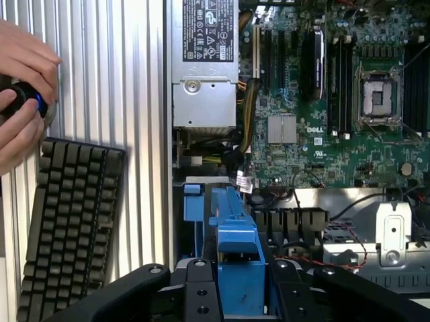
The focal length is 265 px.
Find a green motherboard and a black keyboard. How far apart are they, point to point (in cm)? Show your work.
Green motherboard: at (337, 120), depth ≈ 39.7 cm
Black keyboard: at (64, 228), depth ≈ 40.5 cm
Offset in the image plane ≈ 44.8 cm
Depth offset = 40.5 − 39.7 = 0.8 cm
Total distance = √(offset in the image plane² + depth offset²) = √(44.8² + 0.8²) = 44.8 cm
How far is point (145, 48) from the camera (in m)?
0.427
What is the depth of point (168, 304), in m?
0.096
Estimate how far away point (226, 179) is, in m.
0.281
